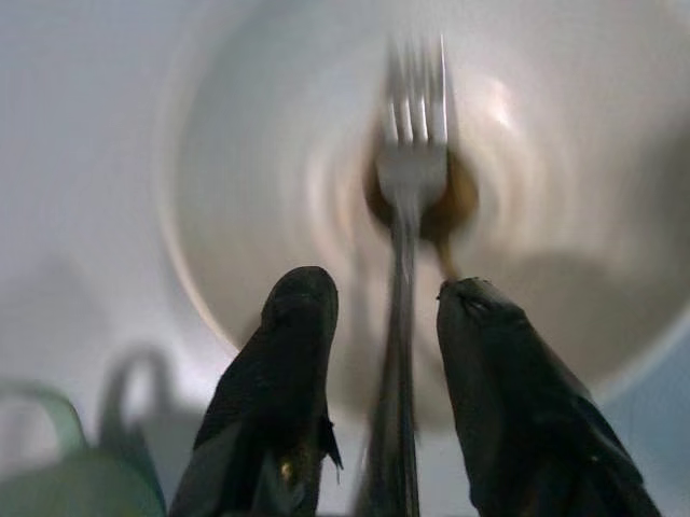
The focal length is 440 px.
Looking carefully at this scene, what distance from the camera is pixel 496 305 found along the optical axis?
82mm

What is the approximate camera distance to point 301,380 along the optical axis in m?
0.066

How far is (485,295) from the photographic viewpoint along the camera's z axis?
0.282ft

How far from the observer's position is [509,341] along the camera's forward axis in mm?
72

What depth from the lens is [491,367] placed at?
70 mm

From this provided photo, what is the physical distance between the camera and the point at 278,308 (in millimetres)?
81

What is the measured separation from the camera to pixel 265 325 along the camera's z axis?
78mm

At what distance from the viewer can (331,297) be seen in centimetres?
9.3

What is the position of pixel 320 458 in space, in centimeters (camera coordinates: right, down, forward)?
(-0.5, 3.3, 7.1)

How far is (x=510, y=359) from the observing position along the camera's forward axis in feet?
0.225
